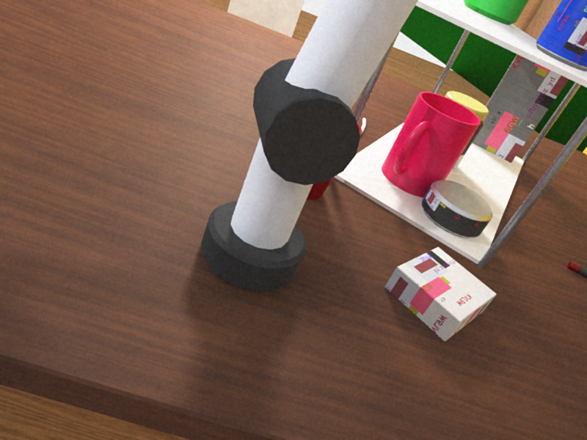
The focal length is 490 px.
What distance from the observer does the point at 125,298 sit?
1.204 ft

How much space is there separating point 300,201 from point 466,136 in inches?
12.78

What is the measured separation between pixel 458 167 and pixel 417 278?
0.398 meters

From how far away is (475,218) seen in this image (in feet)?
1.960

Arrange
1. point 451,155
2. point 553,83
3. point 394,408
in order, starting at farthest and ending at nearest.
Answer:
point 553,83
point 451,155
point 394,408

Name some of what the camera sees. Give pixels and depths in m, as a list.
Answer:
- mug (430, 143): 0.626 m
- can (456, 209): 0.597 m
- box (518, 107): 0.880 m

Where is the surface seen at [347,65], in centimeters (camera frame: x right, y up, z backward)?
(3.6, 10.2, -32.6)

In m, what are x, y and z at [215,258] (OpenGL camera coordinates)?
(-0.065, -0.032, -0.411)

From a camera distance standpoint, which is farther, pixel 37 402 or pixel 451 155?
pixel 37 402

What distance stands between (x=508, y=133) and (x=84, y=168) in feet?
2.429

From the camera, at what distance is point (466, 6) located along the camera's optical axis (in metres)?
0.646

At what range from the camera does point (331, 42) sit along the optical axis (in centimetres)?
32.2

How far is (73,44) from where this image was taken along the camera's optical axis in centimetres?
68.5

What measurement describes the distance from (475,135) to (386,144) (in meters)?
0.134

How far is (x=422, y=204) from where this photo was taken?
63.9cm

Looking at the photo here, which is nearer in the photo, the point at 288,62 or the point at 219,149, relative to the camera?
the point at 288,62

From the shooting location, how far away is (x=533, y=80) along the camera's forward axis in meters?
0.853

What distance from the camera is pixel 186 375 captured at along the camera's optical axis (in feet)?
1.092
